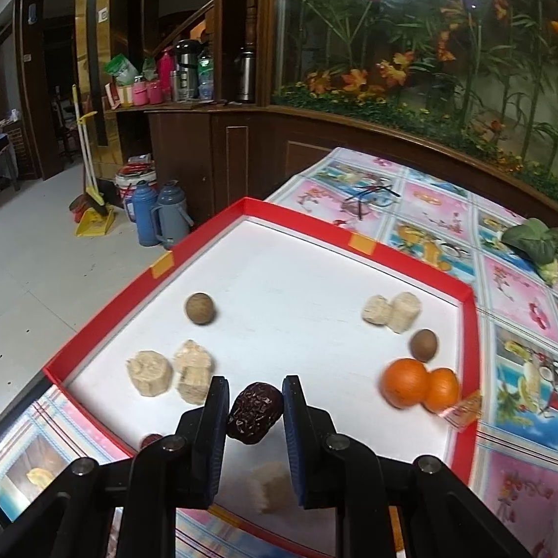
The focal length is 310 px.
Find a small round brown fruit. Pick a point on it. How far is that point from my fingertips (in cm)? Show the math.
Where the fingertips would meet: at (254, 385), depth ≈ 13.1 cm
Small round brown fruit: at (199, 307), depth ≈ 21.0 cm
Forward = object depth − fingertip depth = 21.0 − 13.1 = 7.9 cm
Right of the fingertips ≈ -3.8 cm
Down from the fingertips ≈ -3.4 cm
Straight-line distance = √(forward² + right² + down²) = √(7.9² + (-3.8)² + (-3.4)²) = 9.4 cm
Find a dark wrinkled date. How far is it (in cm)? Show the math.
Pixel: (256, 409)
Edge pixels: (234, 403), (275, 422)
Apparent size = √((275 − 234)² + (422 − 403)²) = 45 px
Physical size ≈ 1.8 cm
Distance from the camera = focal length × physical size / apparent size = 310 × 1.8 / 45 = 12.4 cm
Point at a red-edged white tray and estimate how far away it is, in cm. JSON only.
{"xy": [289, 280], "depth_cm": 26.1}
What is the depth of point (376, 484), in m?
0.061
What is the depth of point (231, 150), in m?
1.308
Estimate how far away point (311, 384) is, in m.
0.193
